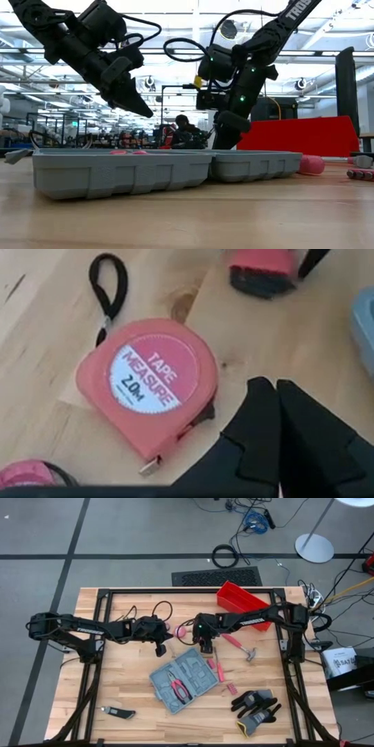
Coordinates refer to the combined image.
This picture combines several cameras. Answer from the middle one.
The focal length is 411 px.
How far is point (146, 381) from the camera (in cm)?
18.6
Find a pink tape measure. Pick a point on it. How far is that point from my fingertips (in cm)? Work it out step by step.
Where the fingertips would meet: at (278, 405), depth ≈ 11.0 cm
Pink tape measure: at (149, 381), depth ≈ 18.6 cm
Ahead = object depth - fingertip depth = 18.6 - 11.0 = 7.6 cm
Right of the fingertips ≈ -5.1 cm
Down from the fingertips ≈ 0.2 cm
Distance = sqrt(ahead^2 + right^2 + down^2) = sqrt(7.6^2 + (-5.1)^2 + 0.2^2) = 9.2 cm
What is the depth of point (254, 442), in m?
0.071
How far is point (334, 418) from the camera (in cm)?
8.3
